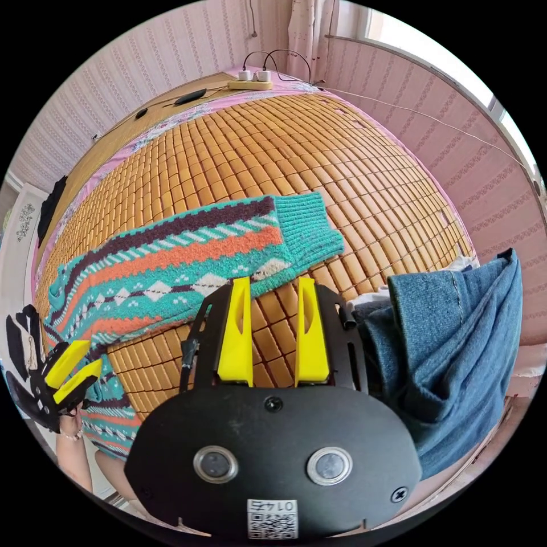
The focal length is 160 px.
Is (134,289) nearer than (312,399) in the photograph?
No

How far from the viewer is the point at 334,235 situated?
0.181 metres

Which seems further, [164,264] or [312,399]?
[164,264]

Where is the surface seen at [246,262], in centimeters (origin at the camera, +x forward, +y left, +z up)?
(18.0, 3.1, 1.9)

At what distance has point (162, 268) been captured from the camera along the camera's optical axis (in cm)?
17.6

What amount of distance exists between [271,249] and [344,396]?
0.156 metres

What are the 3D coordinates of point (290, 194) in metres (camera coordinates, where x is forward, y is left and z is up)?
(0.197, -0.023, 0.113)

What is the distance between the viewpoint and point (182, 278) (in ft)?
0.572

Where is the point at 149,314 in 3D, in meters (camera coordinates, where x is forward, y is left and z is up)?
(0.164, 0.157, -0.045)

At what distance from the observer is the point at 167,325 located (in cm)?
16.6

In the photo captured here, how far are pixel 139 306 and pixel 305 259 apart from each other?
8.68 inches

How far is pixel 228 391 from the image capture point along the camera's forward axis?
0.047m

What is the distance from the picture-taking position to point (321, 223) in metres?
0.188

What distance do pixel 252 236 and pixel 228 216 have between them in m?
0.045

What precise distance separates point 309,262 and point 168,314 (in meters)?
0.179

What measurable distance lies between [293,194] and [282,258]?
0.094m

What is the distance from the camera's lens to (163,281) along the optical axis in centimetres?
17.4

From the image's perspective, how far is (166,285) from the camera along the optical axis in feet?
0.568

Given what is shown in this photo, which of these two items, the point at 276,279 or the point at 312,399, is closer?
the point at 312,399

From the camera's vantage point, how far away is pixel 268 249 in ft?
0.588

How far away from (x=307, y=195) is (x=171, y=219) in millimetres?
190
